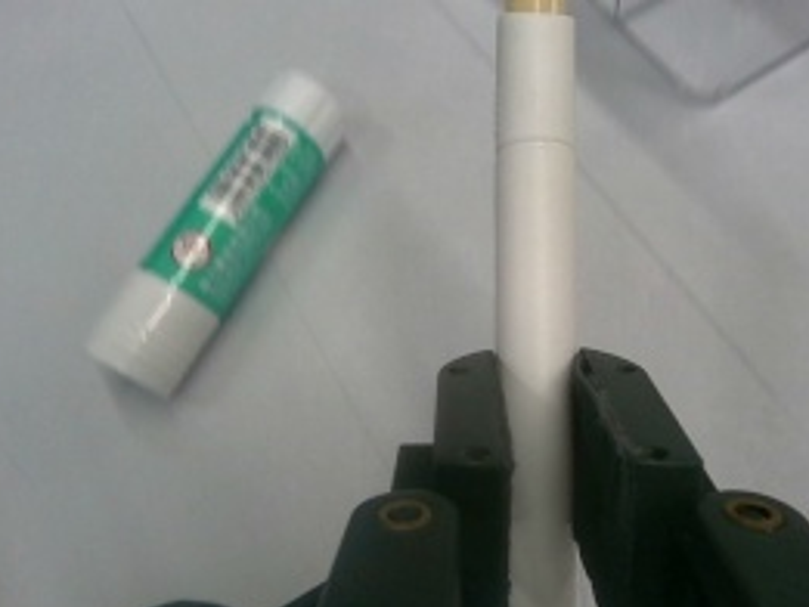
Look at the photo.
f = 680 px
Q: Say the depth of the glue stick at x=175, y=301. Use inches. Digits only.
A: 6.7
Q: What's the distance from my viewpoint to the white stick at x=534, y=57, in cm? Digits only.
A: 9.4
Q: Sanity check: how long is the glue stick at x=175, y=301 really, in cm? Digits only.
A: 9.4
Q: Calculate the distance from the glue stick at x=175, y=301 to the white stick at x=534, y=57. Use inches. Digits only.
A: 4.6
